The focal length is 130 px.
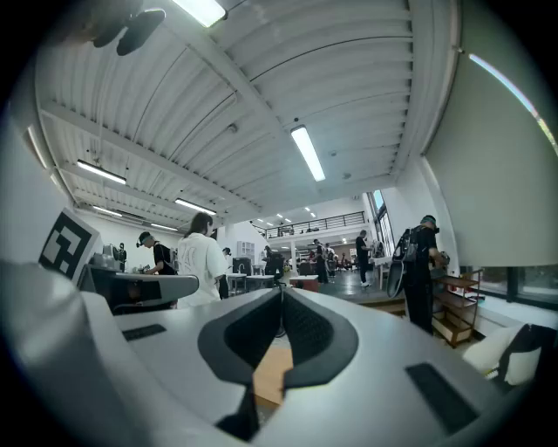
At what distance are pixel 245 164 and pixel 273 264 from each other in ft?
10.230

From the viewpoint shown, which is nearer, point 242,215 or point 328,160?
point 328,160

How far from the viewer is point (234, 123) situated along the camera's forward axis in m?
1.423

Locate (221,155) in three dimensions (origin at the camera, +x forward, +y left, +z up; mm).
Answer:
(1949, 1002, 1144)

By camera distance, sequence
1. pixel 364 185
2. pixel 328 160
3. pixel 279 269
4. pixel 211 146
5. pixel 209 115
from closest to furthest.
pixel 209 115 → pixel 211 146 → pixel 328 160 → pixel 364 185 → pixel 279 269

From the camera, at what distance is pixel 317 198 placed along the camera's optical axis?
131.10 inches

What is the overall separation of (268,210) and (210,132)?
2.721 m

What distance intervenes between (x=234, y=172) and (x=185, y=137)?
1.091m

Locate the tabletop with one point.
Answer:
[269,378]

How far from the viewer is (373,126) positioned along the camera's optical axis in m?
1.435

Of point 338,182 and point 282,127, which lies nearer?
point 282,127

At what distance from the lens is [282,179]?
2.760 m

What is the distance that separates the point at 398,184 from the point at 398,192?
20.0 centimetres

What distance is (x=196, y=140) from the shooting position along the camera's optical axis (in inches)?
61.10

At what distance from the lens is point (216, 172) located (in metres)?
2.328

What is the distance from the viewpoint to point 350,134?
5.339ft

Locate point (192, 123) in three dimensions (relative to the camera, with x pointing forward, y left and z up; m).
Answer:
(1.281, 1.177, 1.323)

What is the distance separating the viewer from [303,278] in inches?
109.62
